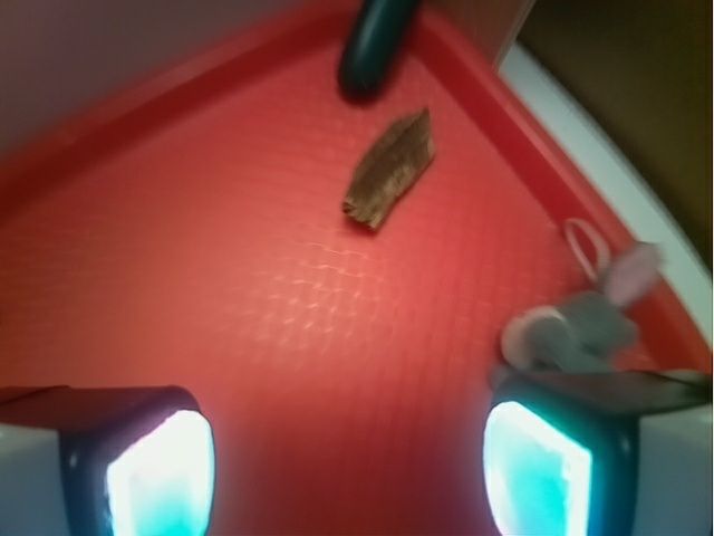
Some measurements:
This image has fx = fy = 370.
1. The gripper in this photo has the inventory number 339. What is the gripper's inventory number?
The gripper's inventory number is 339.
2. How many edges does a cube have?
Twelve edges
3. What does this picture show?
A red tray seen from above holds a rough brown piece that looks like wood, a grey soft toy with a pink ear, and the rounded end of a dark object, with two brightly lit gripper fingers in front.
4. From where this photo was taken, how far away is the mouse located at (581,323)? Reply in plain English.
4.8 inches or so.
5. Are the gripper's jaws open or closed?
Open
